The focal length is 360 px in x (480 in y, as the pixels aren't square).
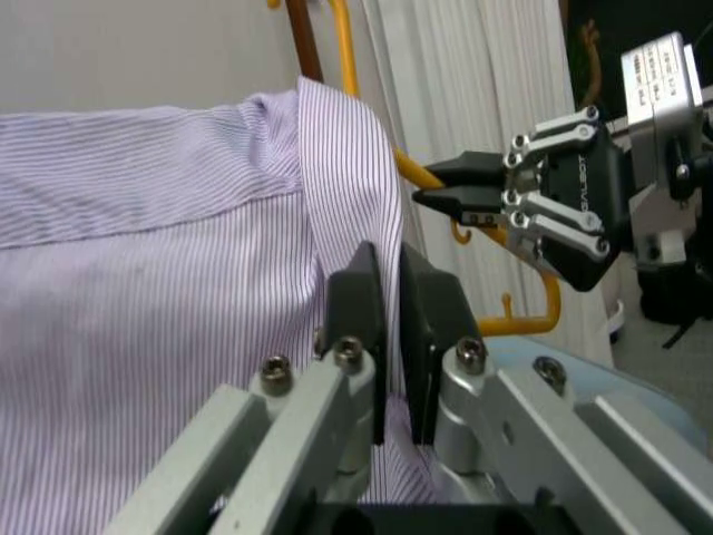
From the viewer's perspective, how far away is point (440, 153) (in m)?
1.128

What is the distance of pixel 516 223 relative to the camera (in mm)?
231

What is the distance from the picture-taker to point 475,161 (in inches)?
10.51

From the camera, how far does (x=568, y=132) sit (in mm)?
233

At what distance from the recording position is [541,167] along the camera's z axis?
244mm

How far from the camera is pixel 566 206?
0.221 metres

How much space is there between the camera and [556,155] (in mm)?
234

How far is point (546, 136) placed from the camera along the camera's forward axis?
0.241m

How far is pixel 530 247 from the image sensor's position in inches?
9.29
